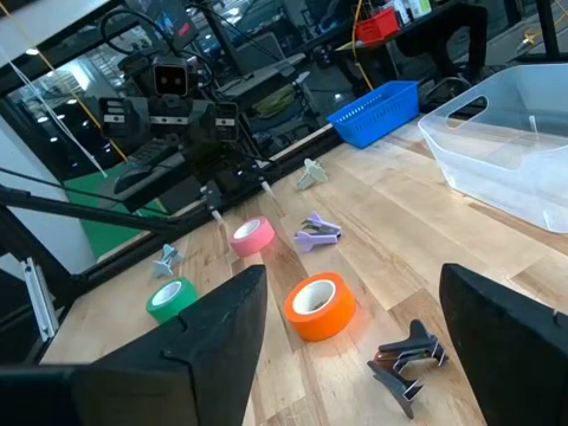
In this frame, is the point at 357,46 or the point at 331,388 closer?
the point at 331,388

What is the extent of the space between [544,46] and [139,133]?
277.9 centimetres

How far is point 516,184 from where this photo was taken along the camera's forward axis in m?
0.298

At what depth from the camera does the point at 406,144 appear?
592 millimetres

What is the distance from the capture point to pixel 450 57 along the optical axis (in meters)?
2.511

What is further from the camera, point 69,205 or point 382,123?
point 69,205

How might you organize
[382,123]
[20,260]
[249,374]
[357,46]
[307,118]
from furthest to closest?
[307,118], [357,46], [20,260], [382,123], [249,374]

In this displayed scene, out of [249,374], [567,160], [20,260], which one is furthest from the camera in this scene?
[20,260]

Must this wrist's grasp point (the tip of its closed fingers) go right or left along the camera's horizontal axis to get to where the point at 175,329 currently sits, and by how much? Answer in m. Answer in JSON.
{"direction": "left", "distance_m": 0.040}

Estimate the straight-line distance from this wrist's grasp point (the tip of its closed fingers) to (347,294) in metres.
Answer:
0.243

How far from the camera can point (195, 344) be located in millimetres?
65

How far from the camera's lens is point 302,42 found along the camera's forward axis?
3150mm

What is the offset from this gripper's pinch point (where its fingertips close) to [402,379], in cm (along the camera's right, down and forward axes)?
(5.7, 9.0, 13.4)

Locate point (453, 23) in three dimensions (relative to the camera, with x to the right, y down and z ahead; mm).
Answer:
(1038, -1161, 2234)

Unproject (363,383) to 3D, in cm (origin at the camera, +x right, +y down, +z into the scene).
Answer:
(5.9, 12.6, 27.5)

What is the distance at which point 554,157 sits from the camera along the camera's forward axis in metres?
0.249

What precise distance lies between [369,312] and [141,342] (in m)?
0.290

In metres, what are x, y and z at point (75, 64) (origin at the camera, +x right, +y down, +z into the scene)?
(-1.222, -0.875, 2.366)

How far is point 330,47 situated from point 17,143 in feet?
7.449

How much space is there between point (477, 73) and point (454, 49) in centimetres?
33.3

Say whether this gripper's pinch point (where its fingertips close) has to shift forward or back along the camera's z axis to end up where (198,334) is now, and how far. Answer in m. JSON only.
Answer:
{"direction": "back", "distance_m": 0.040}

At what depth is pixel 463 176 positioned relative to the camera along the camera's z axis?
0.381 m

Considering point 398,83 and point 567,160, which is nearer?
point 567,160

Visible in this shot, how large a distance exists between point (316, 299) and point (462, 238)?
0.151 m

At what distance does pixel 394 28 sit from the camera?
196.7 cm

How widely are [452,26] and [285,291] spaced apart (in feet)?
7.994

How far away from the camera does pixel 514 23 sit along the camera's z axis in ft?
9.662
